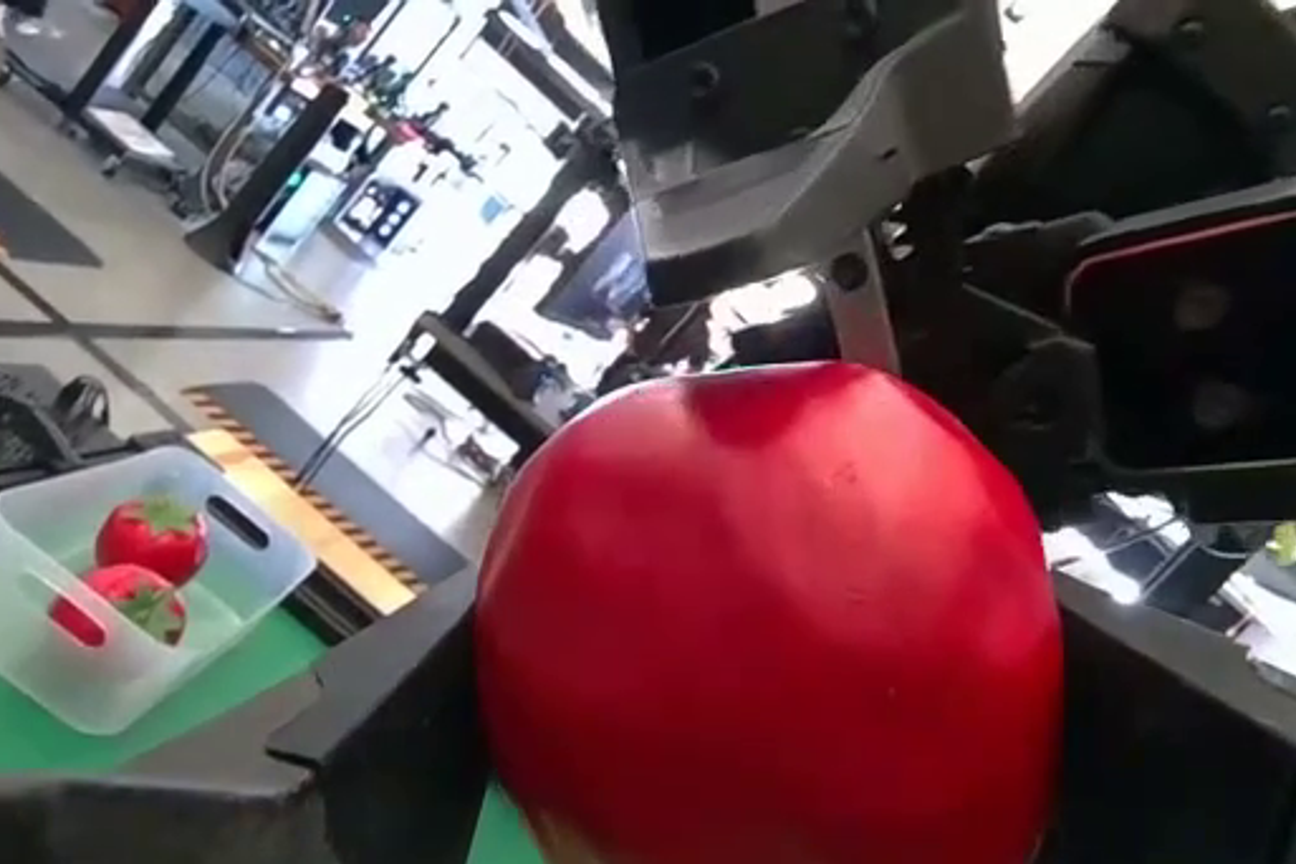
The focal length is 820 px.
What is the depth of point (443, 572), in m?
2.950
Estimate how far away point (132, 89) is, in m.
3.963
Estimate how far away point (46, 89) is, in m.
3.616
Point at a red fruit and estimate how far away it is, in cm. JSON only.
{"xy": [769, 617], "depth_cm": 7.4}
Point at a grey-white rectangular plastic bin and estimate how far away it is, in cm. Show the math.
Position in the image: (94, 685)
Opposite edges: (24, 488), (200, 665)
Size in the image = √((200 - 24)² + (665 - 488)²) = 250 px
Real size ≈ 14.9 cm
Distance = focal length · real size / size in the image = 820 · 14.9 / 250 = 48.9 cm
